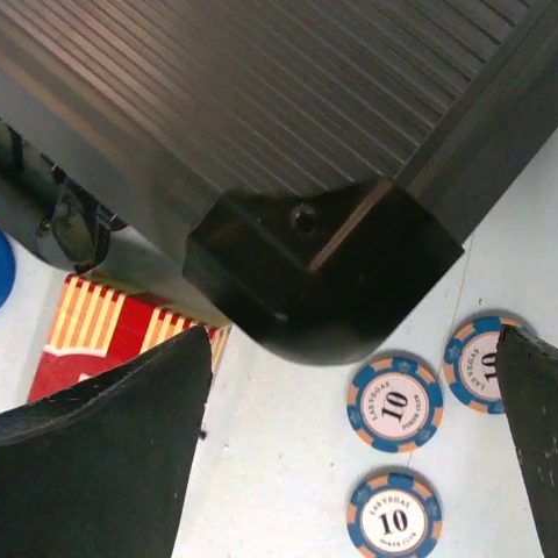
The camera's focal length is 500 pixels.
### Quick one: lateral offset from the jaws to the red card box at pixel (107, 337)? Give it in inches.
Left 3.8 in

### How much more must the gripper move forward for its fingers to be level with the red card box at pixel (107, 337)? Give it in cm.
2.5 cm

